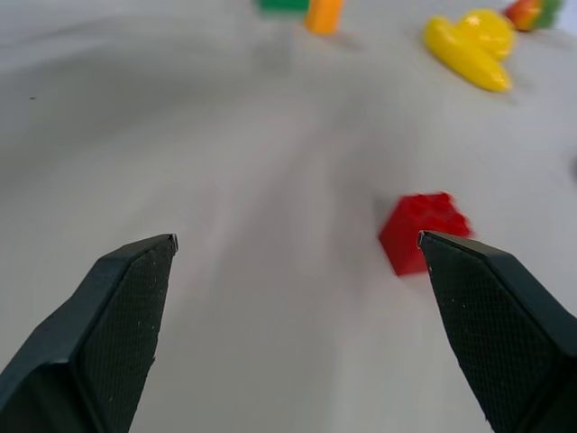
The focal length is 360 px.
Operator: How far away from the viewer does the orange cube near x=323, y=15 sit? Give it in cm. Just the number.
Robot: 39.2
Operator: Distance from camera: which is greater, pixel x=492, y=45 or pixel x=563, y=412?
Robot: pixel x=492, y=45
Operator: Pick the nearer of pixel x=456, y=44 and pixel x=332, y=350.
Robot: pixel x=332, y=350
